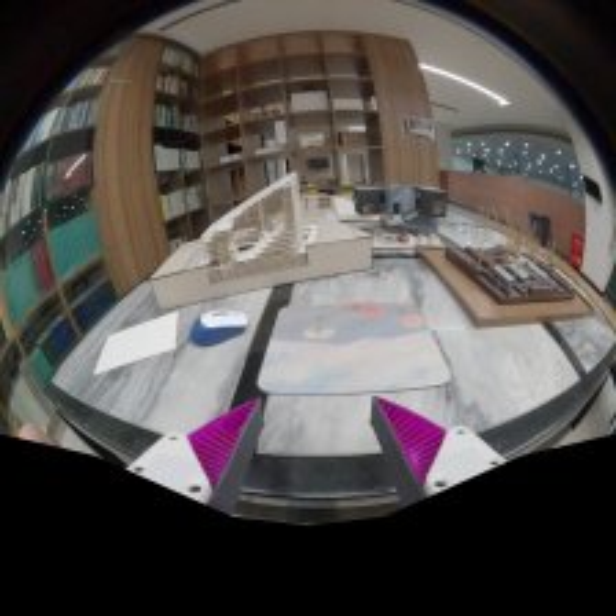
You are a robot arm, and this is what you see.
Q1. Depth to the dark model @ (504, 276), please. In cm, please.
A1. 41.8 centimetres

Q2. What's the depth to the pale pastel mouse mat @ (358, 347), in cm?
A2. 34.3 centimetres

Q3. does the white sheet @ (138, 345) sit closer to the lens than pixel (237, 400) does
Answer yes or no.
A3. no

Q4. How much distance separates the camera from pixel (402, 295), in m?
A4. 0.471 metres

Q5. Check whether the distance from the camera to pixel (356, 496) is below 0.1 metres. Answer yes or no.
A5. no

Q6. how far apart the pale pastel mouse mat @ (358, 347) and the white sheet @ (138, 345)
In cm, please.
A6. 41.8 centimetres

